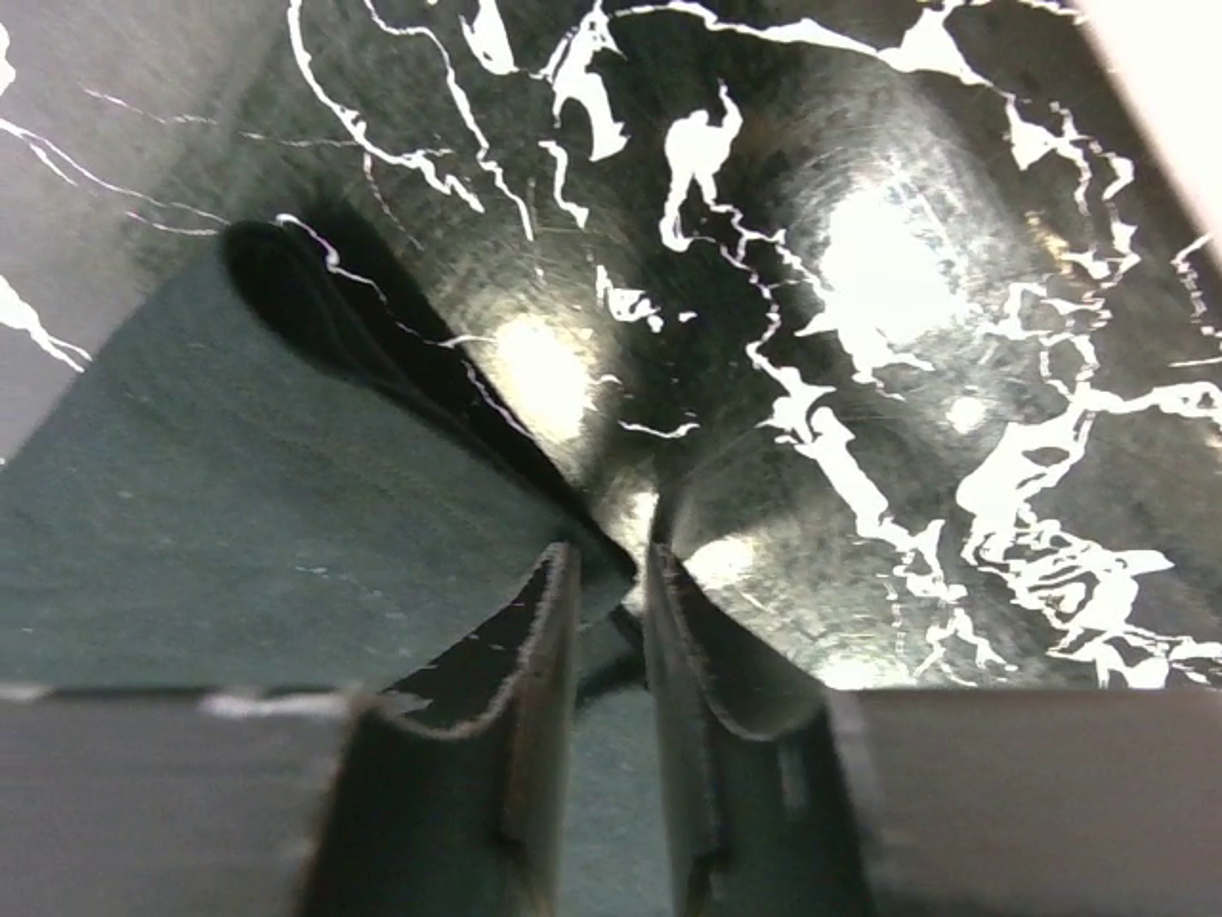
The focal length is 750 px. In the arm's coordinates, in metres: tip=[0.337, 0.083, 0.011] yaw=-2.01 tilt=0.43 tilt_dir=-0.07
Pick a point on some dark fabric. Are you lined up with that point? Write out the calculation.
Dark fabric: pixel (243, 507)
Spot straight below the gripper: (610, 563)
Offset right in the image ≈ -0.074 m
Offset up in the image ≈ 0.011 m
Image right, in the arm's axes = (cos(yaw), sin(yaw)) = (cos(-2.01), sin(-2.01)) = (-0.425, -0.905)
Image up, in the arm's axes = (-sin(yaw), cos(yaw)) = (0.905, -0.425)
Move = offset right · image right + offset up · image up = -0.074 · (-0.425, -0.905) + 0.011 · (0.905, -0.425) = (0.041, 0.062) m
New position = tip + move = (0.337, 0.083) + (0.041, 0.062) = (0.378, 0.145) m
Distance to move = √(0.041² + 0.062²) = 0.074 m
Lined up (within 0.02 m)? 0.074 ≥ 0.02, so no
